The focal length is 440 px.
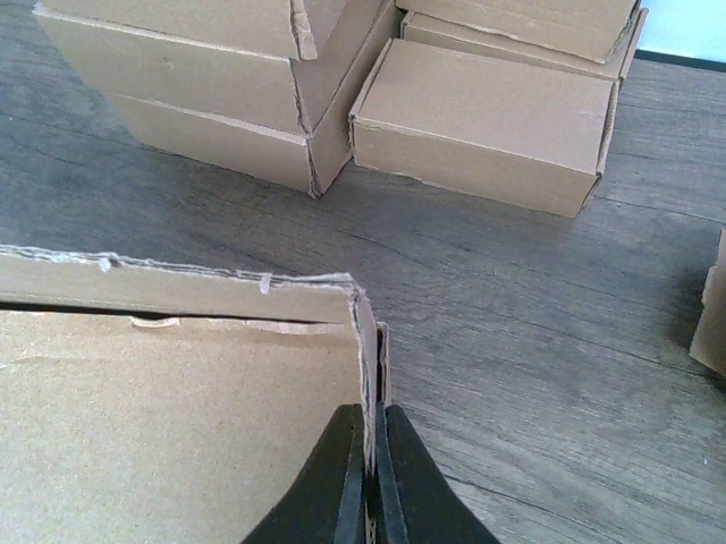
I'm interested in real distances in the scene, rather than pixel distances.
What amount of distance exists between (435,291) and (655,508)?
0.594 ft

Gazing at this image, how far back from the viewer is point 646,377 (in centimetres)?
28.4

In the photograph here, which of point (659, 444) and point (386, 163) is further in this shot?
point (386, 163)

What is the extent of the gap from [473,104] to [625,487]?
270 millimetres

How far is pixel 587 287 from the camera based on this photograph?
1.030 feet

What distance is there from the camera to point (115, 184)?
37.8 centimetres

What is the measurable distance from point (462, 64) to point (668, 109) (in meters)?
0.194

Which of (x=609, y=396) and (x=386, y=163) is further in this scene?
(x=386, y=163)

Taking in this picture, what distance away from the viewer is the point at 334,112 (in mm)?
323

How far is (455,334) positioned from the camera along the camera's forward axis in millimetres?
304

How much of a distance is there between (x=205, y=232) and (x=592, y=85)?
1.037 ft

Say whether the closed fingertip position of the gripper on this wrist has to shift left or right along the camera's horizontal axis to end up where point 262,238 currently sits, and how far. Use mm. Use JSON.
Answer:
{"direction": "left", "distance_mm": 78}

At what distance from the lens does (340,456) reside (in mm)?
71

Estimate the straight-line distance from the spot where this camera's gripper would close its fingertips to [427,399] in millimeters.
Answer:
201

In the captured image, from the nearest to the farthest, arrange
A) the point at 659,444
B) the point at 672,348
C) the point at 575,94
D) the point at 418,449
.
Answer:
1. the point at 418,449
2. the point at 659,444
3. the point at 672,348
4. the point at 575,94

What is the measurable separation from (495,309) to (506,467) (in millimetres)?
102

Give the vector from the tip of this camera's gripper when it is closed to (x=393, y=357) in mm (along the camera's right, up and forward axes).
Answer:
(20, -23, 203)

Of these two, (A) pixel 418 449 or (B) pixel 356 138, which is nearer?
(A) pixel 418 449

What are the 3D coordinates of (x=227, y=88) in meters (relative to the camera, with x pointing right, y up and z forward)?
(-0.088, 0.120, 0.289)

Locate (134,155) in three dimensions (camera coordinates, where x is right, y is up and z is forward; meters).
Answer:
(-0.201, 0.103, 0.391)

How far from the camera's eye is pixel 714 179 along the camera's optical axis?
0.347 m

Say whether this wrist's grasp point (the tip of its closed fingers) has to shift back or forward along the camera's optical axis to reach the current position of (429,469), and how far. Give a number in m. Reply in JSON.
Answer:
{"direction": "back", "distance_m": 0.029}

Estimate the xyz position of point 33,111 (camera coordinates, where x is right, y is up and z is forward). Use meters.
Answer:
(-0.316, 0.155, 0.423)

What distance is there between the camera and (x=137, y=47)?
280 mm

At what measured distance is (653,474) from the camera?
0.260 m

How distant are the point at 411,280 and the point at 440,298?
0.082 ft

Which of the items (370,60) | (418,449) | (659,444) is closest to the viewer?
(418,449)
